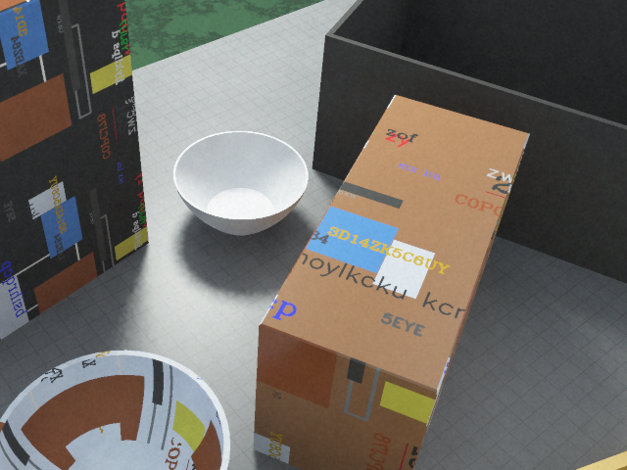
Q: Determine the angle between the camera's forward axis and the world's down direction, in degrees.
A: 45 degrees
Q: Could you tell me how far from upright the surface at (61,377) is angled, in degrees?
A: 2 degrees
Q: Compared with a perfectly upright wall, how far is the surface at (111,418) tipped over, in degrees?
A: 35 degrees
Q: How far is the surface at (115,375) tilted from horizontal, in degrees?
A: 81 degrees
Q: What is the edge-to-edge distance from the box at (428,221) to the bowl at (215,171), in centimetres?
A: 4 cm
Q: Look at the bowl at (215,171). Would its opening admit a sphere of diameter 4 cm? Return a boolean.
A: True
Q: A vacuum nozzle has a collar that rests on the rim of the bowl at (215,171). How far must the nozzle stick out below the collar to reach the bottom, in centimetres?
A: 3 cm
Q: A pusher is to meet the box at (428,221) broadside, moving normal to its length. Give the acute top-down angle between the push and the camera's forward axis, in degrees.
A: 68 degrees
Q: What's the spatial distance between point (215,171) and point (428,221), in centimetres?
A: 20 cm
